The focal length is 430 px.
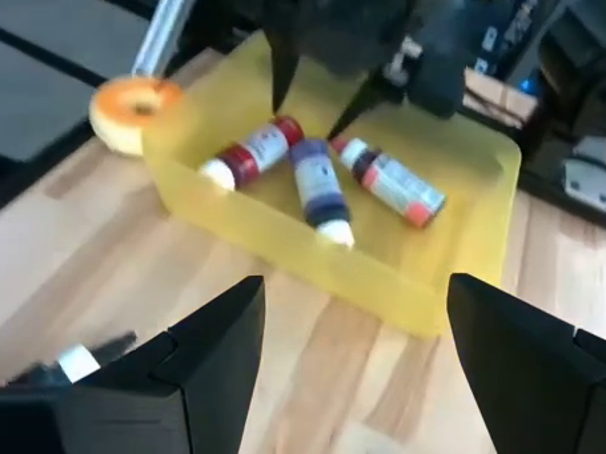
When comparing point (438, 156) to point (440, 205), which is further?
point (438, 156)

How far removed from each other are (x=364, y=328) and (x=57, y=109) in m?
1.569

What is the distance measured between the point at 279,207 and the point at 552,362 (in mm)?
302

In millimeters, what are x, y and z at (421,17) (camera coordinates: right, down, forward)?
(73, -129, 260)

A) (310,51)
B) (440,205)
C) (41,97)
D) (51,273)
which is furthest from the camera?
(41,97)

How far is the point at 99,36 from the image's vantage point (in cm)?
179.9

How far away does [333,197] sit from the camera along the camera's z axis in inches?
13.10

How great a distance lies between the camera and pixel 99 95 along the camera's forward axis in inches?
13.96

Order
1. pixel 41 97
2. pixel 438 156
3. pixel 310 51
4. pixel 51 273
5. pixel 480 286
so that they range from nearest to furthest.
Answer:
pixel 480 286
pixel 310 51
pixel 51 273
pixel 438 156
pixel 41 97

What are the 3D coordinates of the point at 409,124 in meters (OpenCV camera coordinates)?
(0.098, -0.094, 0.392)

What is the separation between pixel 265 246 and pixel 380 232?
105 millimetres

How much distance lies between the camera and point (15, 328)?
26.7cm

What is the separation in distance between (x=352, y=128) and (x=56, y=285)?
0.280 meters

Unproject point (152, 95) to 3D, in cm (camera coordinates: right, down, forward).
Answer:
(-12.5, -11.0, 36.6)

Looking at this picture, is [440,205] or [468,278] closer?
[468,278]

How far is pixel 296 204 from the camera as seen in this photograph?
364mm

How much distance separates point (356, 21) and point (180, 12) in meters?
0.235

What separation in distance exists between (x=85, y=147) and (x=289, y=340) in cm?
22.8

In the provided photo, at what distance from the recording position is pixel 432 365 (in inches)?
11.82

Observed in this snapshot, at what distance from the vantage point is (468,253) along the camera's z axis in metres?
0.351

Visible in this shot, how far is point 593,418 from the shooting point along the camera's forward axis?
56 millimetres

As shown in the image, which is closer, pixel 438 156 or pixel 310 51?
pixel 310 51

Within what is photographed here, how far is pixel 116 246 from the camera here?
31.1 centimetres
